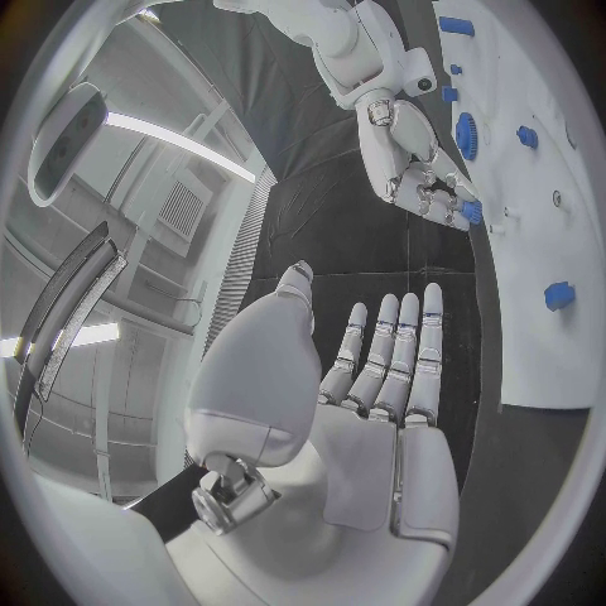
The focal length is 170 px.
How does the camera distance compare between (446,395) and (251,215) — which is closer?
(446,395)

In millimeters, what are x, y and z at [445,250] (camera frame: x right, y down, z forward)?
(587, -183, 567)

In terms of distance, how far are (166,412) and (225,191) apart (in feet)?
8.97

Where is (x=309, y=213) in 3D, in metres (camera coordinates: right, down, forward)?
(0.024, -0.490, 1.090)

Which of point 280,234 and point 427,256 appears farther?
point 280,234

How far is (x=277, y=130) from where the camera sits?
104.6cm

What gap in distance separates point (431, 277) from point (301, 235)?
797mm

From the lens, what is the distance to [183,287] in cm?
210.8

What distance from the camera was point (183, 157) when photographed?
1230 millimetres

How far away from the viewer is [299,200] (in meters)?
1.19

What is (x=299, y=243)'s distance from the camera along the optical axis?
3.562 feet

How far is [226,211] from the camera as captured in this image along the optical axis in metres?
2.11

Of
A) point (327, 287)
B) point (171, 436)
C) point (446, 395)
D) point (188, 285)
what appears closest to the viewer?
point (446, 395)

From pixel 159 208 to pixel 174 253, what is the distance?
0.59 metres

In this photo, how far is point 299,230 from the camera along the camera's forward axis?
1115 mm

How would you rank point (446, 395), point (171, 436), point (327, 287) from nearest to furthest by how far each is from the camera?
point (446, 395), point (327, 287), point (171, 436)

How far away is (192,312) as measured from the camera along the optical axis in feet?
6.01

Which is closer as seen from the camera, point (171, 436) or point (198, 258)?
point (171, 436)

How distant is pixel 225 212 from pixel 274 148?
1292 millimetres

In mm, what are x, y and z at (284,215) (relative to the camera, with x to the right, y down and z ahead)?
(-169, -558, 1255)

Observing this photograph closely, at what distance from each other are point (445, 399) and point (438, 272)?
1.305 feet

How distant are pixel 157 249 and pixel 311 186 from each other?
2029mm

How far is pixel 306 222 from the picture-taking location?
1094mm
